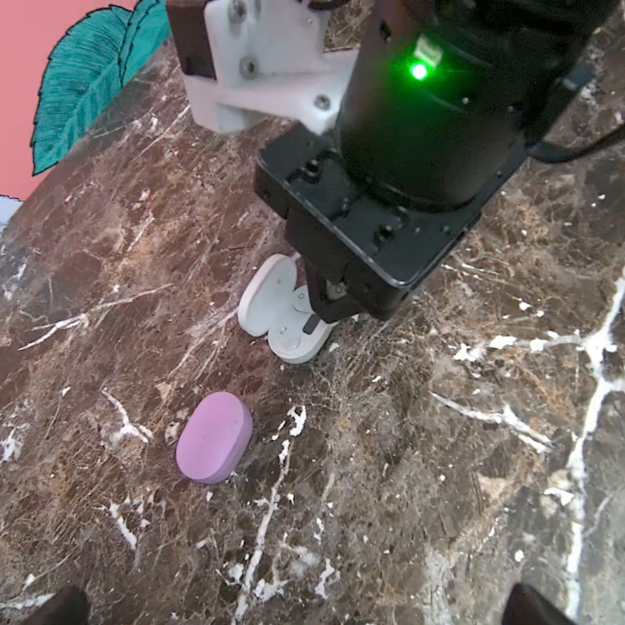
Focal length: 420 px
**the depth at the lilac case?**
285mm.

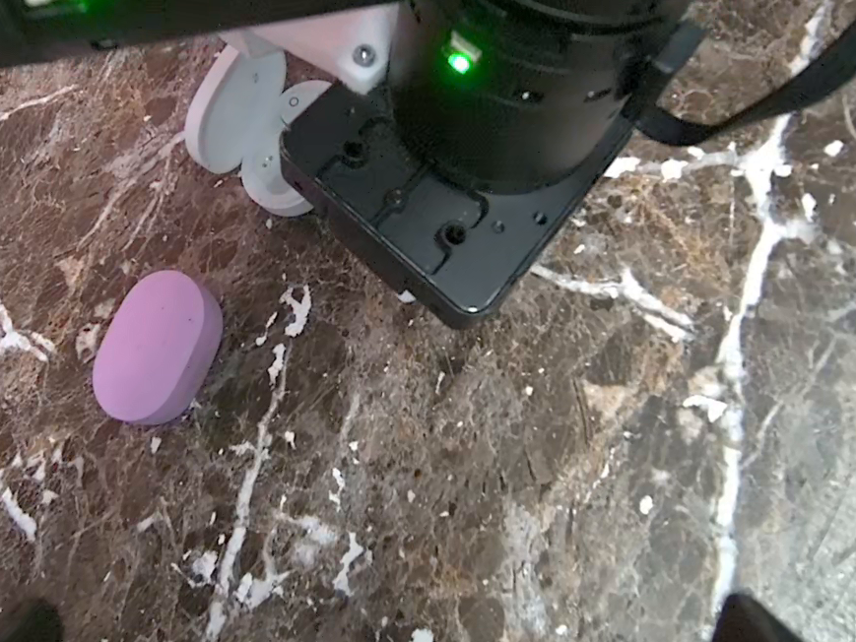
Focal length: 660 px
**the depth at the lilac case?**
265mm.

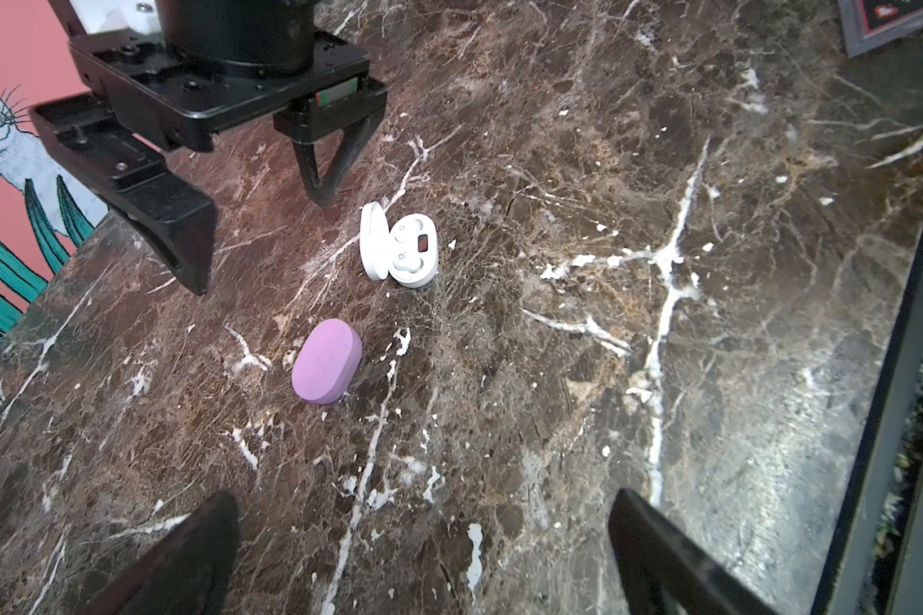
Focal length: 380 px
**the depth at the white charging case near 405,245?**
304mm.

